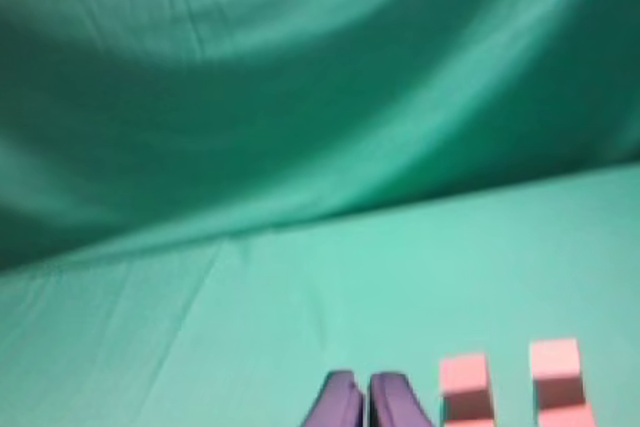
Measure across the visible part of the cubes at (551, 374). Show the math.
True size ≈ 2.9 cm
Endpoints: (532, 376), (580, 371)
Size in the image = √((580 − 532)² + (376 − 371)²) = 48 px
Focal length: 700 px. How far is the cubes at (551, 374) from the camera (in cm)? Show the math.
Depth = focal length × true size ÷ size in the image = 700 × 2.9 ÷ 48 = 42.3 cm
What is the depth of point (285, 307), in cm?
63.8
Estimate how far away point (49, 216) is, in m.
0.863
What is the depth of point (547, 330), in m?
0.508
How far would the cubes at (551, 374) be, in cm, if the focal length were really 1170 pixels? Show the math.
Depth = focal length × true size ÷ size in the image = 1170 × 2.9 ÷ 48 = 70.7 cm
